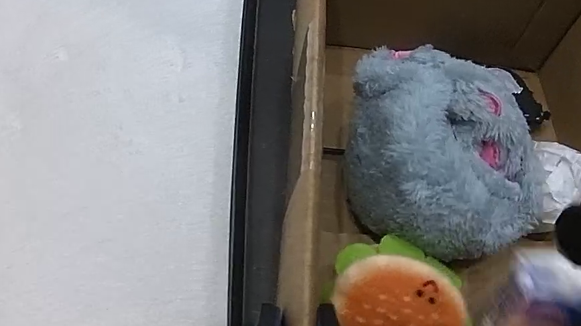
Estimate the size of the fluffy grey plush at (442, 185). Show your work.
Actual size ~ 8.3 cm
Edges: (436, 258), (453, 58)
Size in pixels = sqrt((453 - 436)**2 + (258 - 58)**2) = 201 px
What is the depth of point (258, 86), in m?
0.272
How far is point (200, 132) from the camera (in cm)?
26.1
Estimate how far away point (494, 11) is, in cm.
24.0
